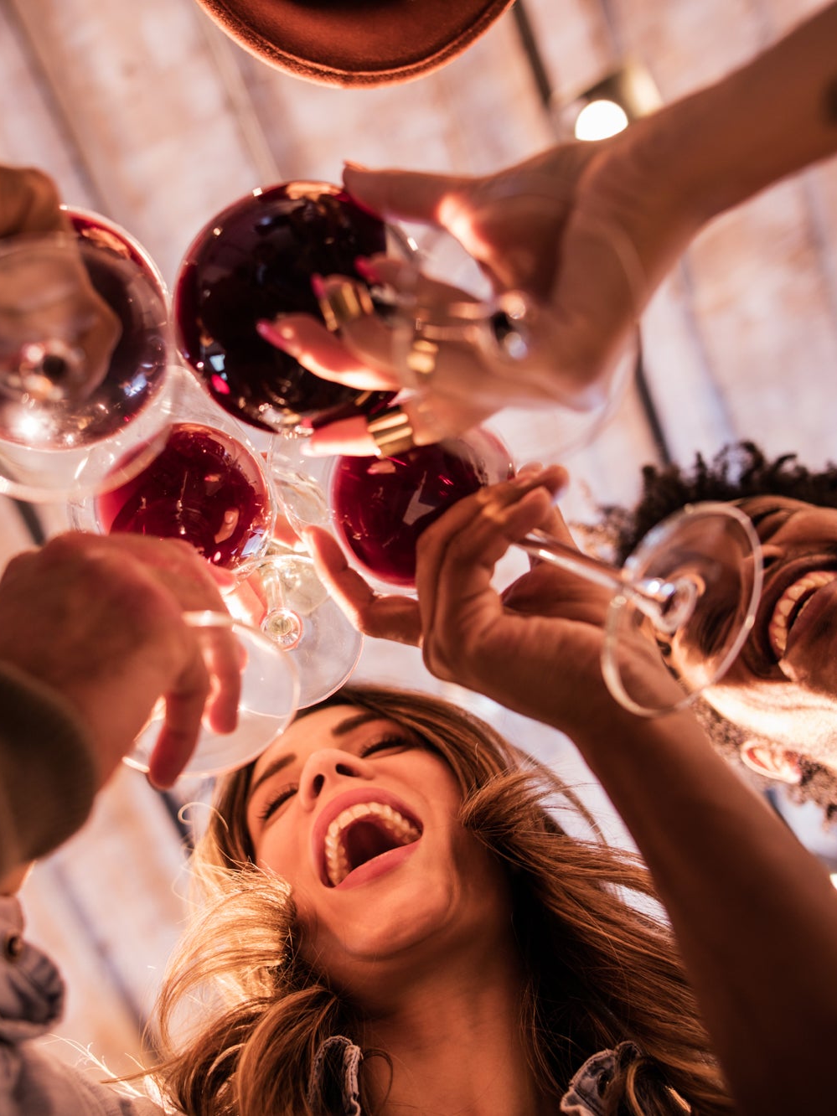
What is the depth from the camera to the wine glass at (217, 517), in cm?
56.5
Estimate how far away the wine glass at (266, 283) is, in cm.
52.3
